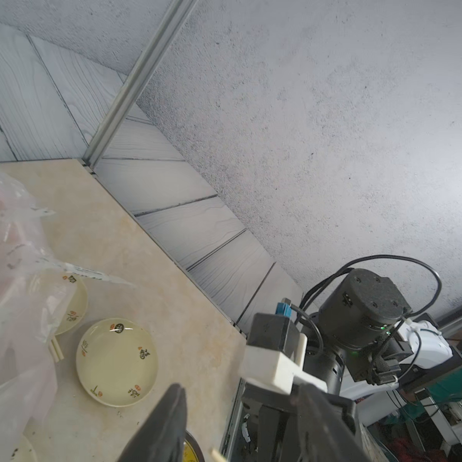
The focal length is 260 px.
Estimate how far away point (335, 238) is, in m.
0.70
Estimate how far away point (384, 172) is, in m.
0.62
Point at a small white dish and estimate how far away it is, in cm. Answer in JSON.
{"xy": [116, 362], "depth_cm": 46.0}
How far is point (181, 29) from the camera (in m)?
0.62
